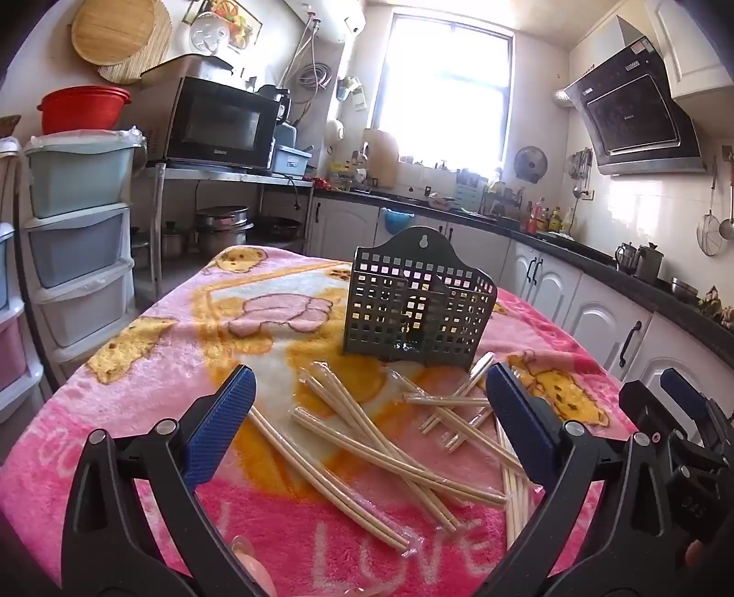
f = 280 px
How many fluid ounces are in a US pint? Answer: There are 16 US fluid ounces in a US pint.
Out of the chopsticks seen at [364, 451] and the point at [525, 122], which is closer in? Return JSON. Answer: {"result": "chopsticks seen at [364, 451]"}
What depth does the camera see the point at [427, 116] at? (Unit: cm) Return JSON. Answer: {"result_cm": 199.7}
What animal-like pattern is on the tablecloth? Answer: The fuzzy cloth has yellow cartoon bears printed on it.
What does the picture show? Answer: Two black gripper jaws reach over a kitchen table with a fuzzy pink cloth, wrapped chopsticks and a dark perforated basket.
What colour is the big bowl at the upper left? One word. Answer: Red
